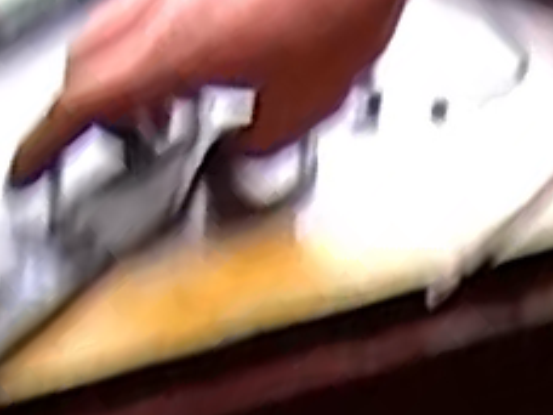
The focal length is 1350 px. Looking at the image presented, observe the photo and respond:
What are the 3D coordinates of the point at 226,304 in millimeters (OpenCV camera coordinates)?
(-16, 32, 443)

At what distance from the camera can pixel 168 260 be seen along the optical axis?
46.2cm

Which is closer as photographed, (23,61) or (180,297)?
(180,297)

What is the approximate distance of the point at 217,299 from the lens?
0.444 m

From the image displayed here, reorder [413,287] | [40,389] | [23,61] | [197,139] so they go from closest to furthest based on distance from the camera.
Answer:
[40,389]
[413,287]
[197,139]
[23,61]

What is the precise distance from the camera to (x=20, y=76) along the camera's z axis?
58.8cm

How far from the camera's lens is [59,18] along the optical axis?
1.978 feet

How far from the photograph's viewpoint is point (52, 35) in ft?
1.966

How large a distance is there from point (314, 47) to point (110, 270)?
0.102 m

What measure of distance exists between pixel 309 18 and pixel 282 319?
0.101 metres

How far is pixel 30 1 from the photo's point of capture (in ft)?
1.967

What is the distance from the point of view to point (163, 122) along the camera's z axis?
0.533 m

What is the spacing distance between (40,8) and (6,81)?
0.040 meters

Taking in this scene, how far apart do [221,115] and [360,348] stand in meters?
0.114

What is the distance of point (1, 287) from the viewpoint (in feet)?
1.431

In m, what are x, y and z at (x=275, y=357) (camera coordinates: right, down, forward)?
(0.000, 0.049, 0.443)

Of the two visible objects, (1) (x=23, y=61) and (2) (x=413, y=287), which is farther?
(1) (x=23, y=61)

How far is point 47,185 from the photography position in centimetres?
47.9

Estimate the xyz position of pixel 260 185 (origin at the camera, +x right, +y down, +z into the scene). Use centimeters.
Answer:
(-0.6, -0.8, 49.9)

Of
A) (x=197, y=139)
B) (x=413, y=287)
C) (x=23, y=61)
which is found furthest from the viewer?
(x=23, y=61)

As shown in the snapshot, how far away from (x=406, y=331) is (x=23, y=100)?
0.219 meters

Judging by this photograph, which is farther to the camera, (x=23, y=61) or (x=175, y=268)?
(x=23, y=61)

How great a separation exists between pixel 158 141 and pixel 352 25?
10.1 centimetres
